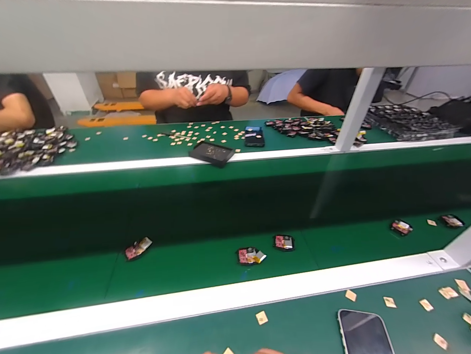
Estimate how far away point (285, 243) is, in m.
0.45
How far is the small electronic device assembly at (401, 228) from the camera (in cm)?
48.8
